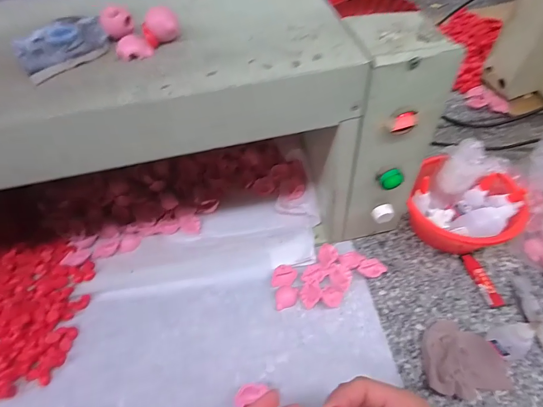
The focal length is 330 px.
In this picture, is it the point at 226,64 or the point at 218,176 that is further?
the point at 218,176

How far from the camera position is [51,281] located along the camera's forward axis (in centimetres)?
46.1

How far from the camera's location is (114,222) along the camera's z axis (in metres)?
0.51

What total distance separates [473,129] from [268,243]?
46.6 cm

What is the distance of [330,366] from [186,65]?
36.1 centimetres

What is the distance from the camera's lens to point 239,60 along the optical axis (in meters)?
0.27

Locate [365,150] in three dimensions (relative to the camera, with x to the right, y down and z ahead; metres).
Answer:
(0.100, -0.056, 0.344)

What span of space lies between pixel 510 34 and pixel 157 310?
2.555ft

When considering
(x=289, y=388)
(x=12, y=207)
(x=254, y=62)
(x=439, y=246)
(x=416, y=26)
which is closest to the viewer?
(x=254, y=62)

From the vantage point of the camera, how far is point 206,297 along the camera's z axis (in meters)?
0.45

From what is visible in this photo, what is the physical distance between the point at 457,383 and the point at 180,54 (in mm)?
435

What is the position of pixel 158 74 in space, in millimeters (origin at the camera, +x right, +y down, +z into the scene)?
(-95, -109, 271)

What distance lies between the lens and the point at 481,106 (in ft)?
2.10

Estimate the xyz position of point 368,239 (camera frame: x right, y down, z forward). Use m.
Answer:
(0.145, 0.053, 0.490)

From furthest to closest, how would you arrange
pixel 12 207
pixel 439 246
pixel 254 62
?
pixel 12 207
pixel 439 246
pixel 254 62

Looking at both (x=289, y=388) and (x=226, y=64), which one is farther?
(x=289, y=388)

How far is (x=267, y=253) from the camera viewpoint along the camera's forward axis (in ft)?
1.53

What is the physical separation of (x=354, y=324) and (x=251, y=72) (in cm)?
32.7

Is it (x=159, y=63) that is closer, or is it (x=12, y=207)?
(x=159, y=63)

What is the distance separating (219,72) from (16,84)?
0.20m

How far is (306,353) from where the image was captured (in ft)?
1.30

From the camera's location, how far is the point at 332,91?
27.9 cm

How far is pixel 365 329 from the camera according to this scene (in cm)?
41.2
